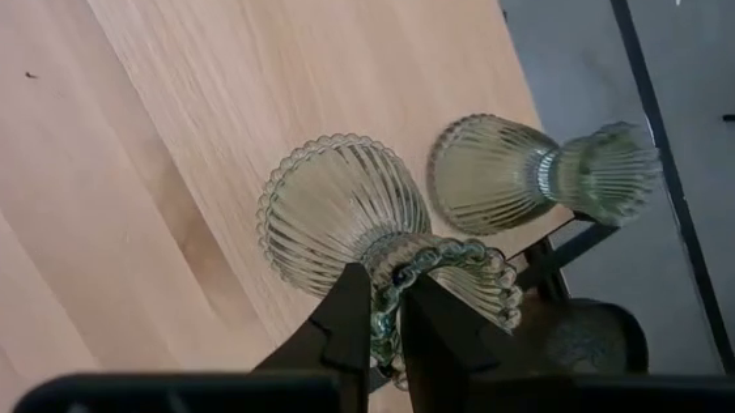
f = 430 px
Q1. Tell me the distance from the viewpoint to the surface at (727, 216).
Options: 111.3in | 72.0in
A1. 72.0in

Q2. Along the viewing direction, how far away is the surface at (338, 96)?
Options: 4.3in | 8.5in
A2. 8.5in

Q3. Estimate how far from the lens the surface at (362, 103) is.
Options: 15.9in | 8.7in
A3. 8.7in

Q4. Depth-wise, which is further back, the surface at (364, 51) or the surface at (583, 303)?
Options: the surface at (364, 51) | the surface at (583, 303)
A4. the surface at (583, 303)

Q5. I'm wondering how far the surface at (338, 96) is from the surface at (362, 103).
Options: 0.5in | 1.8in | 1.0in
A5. 0.5in

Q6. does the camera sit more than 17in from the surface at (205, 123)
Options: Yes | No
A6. No

